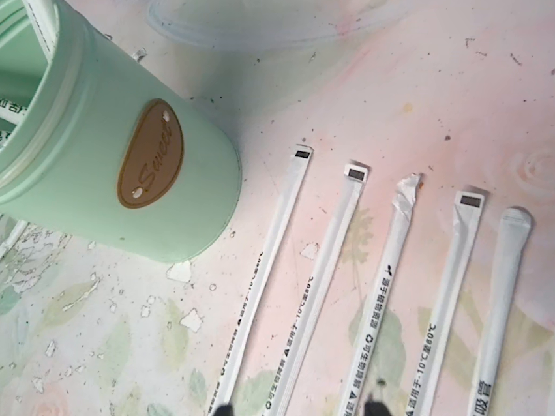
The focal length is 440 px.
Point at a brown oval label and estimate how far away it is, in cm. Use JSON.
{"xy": [153, 153], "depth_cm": 23.7}
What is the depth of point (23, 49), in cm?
24.3
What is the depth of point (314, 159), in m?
0.302
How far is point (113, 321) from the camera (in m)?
0.327
